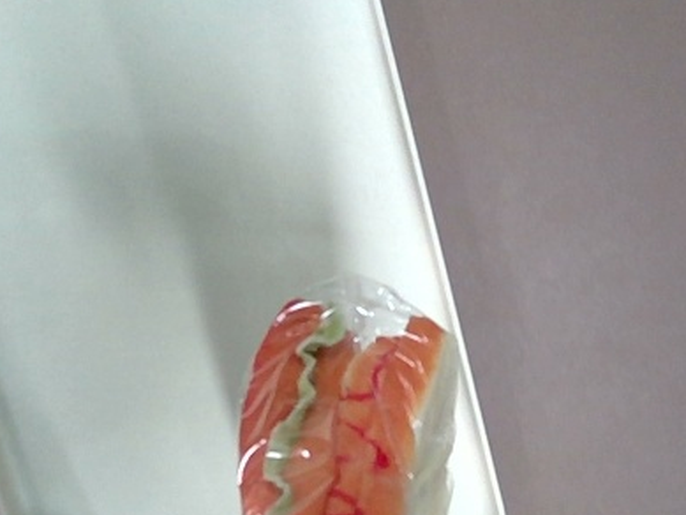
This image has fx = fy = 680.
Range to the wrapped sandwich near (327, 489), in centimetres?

12.1 centimetres.

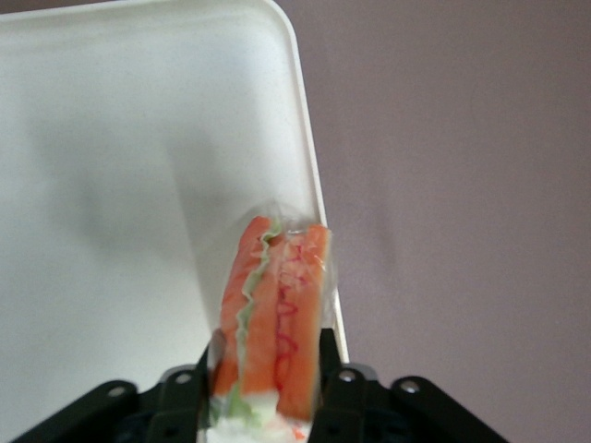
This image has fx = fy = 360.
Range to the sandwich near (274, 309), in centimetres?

13.5 centimetres.

